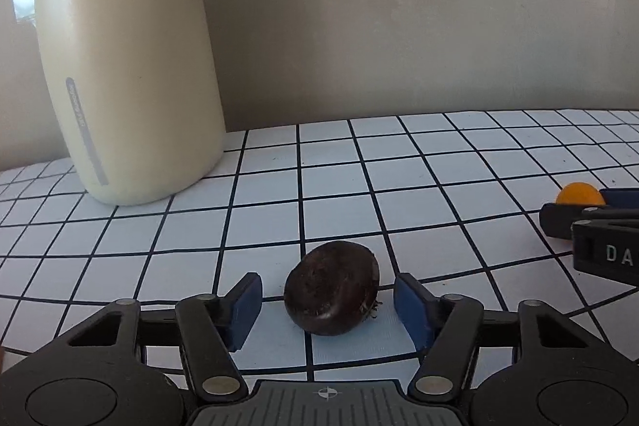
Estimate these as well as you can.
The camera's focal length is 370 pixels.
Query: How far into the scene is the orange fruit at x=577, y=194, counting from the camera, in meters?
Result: Its depth is about 0.18 meters.
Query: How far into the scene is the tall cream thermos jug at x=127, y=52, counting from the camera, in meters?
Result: Its depth is about 0.19 meters.
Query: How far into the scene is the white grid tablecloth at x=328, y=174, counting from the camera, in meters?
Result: Its depth is about 0.26 meters.
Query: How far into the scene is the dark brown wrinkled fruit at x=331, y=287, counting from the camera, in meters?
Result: Its depth is about 0.14 meters.
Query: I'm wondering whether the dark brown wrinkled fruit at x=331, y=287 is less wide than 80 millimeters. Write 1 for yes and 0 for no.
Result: 1
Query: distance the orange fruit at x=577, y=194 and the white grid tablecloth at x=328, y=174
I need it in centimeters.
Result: Around 17 centimeters.
